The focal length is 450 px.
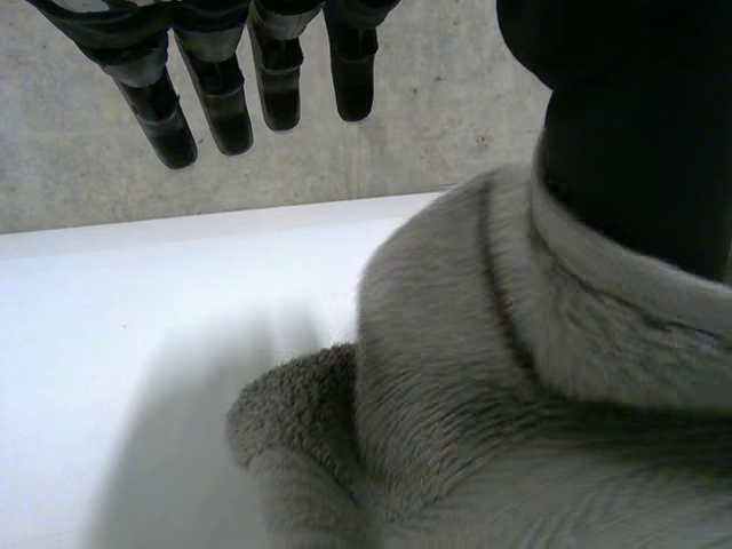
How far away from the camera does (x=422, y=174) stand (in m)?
0.702

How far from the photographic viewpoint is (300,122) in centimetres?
63.1

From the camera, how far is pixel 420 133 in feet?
2.230

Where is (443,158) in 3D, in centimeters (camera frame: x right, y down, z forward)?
(11.9, -18.8, 70.2)

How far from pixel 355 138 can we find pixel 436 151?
0.130 metres

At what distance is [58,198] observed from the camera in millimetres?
586

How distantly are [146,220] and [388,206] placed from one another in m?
0.336

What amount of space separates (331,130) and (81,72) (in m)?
0.319

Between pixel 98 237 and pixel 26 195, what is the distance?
13.9 cm

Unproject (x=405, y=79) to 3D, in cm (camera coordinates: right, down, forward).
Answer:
(5.6, -28.9, 64.9)

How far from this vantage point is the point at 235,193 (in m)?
0.639

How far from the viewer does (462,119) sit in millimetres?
689

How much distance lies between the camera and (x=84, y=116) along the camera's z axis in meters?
0.564

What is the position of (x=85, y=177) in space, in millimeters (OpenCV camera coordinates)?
(-371, -133, 587)

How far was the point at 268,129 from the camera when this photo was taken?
0.620 m

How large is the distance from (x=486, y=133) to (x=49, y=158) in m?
0.615

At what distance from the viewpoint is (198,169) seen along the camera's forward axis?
61.7cm

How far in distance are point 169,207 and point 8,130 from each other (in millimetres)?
202
